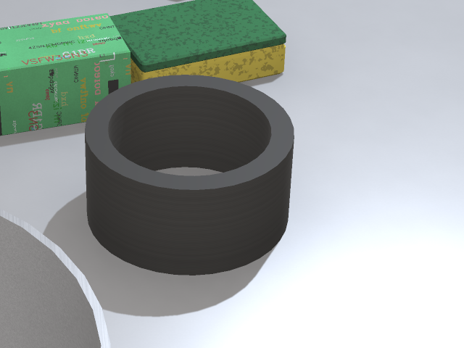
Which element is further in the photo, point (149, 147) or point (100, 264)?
point (149, 147)

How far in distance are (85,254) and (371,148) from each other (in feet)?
0.557

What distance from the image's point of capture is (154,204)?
63.7 cm

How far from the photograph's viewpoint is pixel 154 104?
701 millimetres

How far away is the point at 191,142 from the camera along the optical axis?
0.720 m

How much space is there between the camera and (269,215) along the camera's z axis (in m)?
0.661

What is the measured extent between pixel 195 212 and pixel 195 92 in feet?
0.285

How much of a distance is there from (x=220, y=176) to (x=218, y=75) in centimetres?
15.7

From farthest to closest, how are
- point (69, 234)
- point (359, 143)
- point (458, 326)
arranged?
point (359, 143), point (69, 234), point (458, 326)

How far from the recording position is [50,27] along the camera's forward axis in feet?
2.494

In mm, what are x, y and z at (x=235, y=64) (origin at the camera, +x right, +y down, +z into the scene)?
(2, -60, 787)

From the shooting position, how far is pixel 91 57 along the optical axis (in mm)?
737

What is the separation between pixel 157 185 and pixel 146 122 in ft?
0.260

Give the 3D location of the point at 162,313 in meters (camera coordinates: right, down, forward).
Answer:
(-0.031, 0.061, 0.635)

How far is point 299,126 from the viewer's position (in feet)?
2.504

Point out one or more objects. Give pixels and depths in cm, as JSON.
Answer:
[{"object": "sponge", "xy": [203, 40], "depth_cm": 78.3}]

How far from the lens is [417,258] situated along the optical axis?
0.674 m

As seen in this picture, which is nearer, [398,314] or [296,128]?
[398,314]
